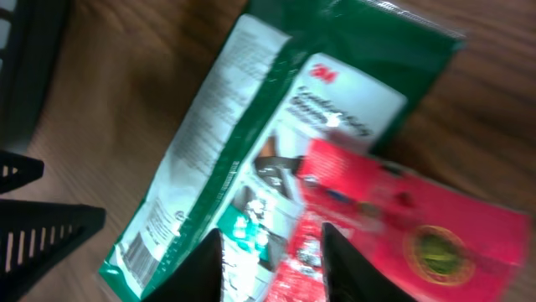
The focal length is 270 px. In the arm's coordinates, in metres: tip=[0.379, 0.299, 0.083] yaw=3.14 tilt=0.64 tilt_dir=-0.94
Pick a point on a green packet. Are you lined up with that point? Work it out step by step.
Green packet: at (328, 66)
Where the gripper would land if lowered vertically: (315, 218)
Offset right in the picture ≈ 0.008 m
Offset up in the picture ≈ 0.092 m
Picture right, in the arm's axes = (cos(yaw), sin(yaw)) = (cos(3.14), sin(3.14)) = (-1.000, 0.002)
Picture up, in the arm's axes = (-sin(yaw), cos(yaw)) = (-0.002, -1.000)
Move = offset right × picture right + offset up × picture up = 0.008 × (-1.000, 0.002) + 0.092 × (-0.002, -1.000) = (-0.008, -0.092) m
Goal = tip + move = (0.379, 0.299) + (-0.008, -0.092) = (0.371, 0.207) m
Distance to move = √((-0.008)² + (-0.092)²) = 0.092 m
Lined up (within 0.02 m)? 0.092 ≥ 0.02, so no
